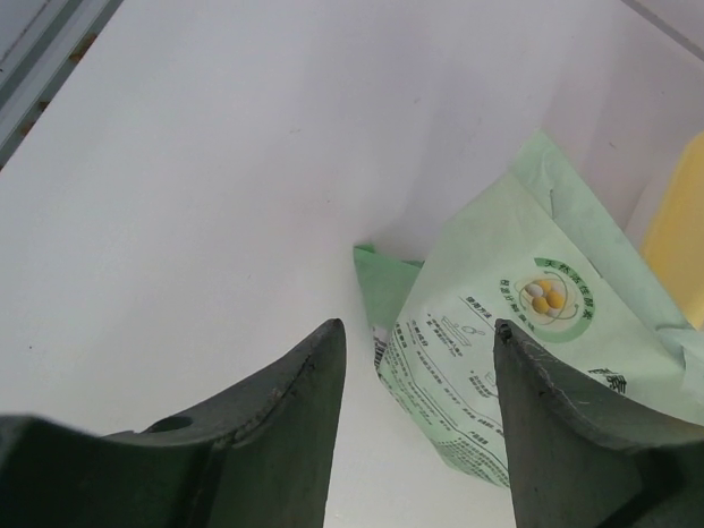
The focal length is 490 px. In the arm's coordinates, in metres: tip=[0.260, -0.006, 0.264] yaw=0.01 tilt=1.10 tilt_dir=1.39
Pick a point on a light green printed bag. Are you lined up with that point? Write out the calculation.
Light green printed bag: pixel (533, 263)
Where the gripper would land if it went straight down: (314, 352)
Error right in the image ~ 0.074 m
Error up in the image ~ 0.036 m
Image right, in the arm's axes = (cos(yaw), sin(yaw)) = (cos(0.01), sin(0.01)) = (1.000, 0.010)
Image up, in the arm's axes = (-sin(yaw), cos(yaw)) = (-0.010, 1.000)
Move = error right * image right + error up * image up = 0.074 * (1.000, 0.010) + 0.036 * (-0.010, 1.000) = (0.074, 0.037) m
New position = tip + move = (0.260, -0.006) + (0.074, 0.037) = (0.334, 0.031) m
Distance to move = sqrt(0.074**2 + 0.037**2) = 0.083 m
Lined up (within 0.02 m)? 0.083 >= 0.02, so no
